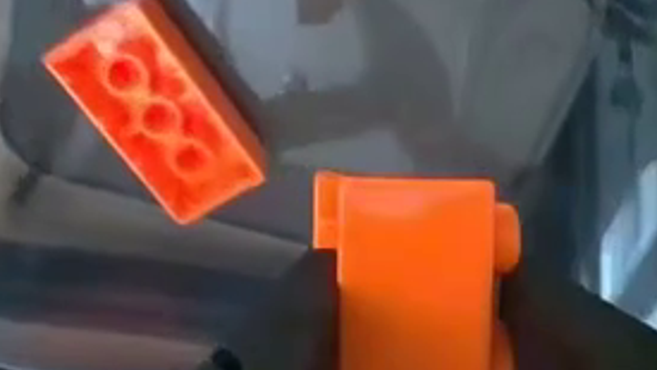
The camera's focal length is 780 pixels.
Operator: Please report the distance between the lens and the spot at pixel (32, 68). No need to be exact.
Robot: 25 centimeters
Operator: How far off is the spot at pixel (125, 232) from whoever took this picture? No need to be exact.
Robot: 28 centimeters
Operator: I'd like the distance from the camera to the spot at pixel (340, 144). No need to be exact.
Robot: 26 centimeters
Operator: Tell me the distance from the viewpoint to the spot at pixel (149, 132). No need to be exact.
Robot: 23 centimeters
Operator: How far away does the spot at pixel (218, 48) sit from the point where this was shot? No need to be exact.
Robot: 24 centimeters
Operator: Please tell me the depth of the spot at pixel (608, 187) as seen from the camera. No need to be exact.
Robot: 22 centimeters
Operator: If I drew a straight line from the spot at pixel (149, 132) to the spot at pixel (608, 187), how long would it be? No need to be exact.
Robot: 14 centimeters
Operator: Along the viewing direction, how far away is the spot at pixel (646, 20)? No need to be exact.
Robot: 24 centimeters
